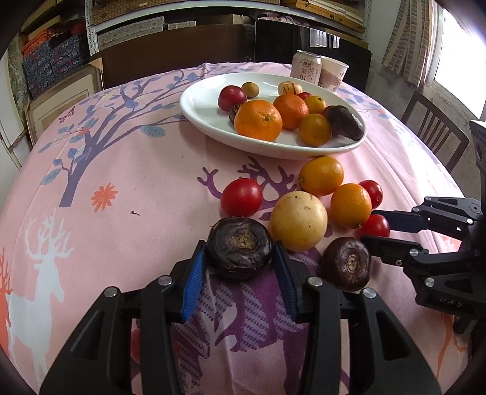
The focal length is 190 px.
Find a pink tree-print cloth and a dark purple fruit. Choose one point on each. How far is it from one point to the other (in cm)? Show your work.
Pink tree-print cloth: pixel (115, 195), depth ~ 14.9 cm
Dark purple fruit: pixel (238, 243), depth ~ 10.9 cm
Offset in the image plane ~ 12.1 cm
Depth offset = 14.9 - 10.9 = 4.0 cm
Total distance = sqrt(offset in the image plane**2 + depth offset**2) = sqrt(12.1**2 + 4.0**2) = 12.7 cm
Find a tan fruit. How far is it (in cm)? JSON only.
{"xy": [299, 215], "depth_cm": 11.1}
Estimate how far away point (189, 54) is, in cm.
75.5
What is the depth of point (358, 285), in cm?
9.7
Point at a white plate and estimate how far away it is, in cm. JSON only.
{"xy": [198, 102], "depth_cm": 23.1}
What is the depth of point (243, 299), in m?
0.108
